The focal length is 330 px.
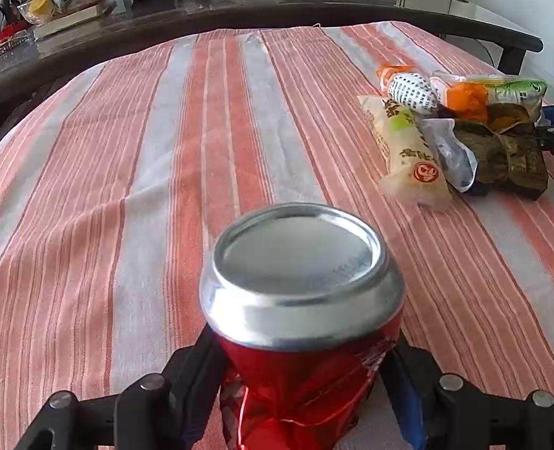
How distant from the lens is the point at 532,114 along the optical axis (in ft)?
0.612

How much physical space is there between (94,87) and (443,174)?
32.8cm

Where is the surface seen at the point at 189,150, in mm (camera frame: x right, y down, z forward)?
(-56, -47, 200)

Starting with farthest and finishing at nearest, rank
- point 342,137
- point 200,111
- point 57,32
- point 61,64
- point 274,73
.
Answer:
point 57,32 > point 61,64 > point 274,73 > point 200,111 > point 342,137

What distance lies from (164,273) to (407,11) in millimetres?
535

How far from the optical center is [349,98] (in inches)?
9.68

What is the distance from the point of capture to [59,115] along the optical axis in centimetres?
24.6

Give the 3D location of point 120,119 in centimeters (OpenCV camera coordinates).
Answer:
(-12.8, -8.5, 23.2)

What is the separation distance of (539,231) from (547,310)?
59 millimetres

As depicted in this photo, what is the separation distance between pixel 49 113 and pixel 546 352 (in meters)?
0.417

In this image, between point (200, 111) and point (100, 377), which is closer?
point (100, 377)

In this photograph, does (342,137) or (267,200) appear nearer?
(267,200)

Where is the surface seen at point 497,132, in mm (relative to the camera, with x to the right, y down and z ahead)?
(138, -60, 166)

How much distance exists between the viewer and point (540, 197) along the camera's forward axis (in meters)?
0.173

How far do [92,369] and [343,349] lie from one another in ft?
0.350

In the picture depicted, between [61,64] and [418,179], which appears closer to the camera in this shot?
[418,179]

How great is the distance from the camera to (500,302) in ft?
0.412

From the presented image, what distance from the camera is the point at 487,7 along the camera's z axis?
1.844 metres

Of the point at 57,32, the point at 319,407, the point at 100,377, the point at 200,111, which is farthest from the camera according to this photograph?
the point at 57,32

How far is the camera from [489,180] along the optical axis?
15.4cm

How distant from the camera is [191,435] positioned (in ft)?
0.218

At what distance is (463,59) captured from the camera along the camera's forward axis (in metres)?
0.312

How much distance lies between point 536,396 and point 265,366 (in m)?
0.070
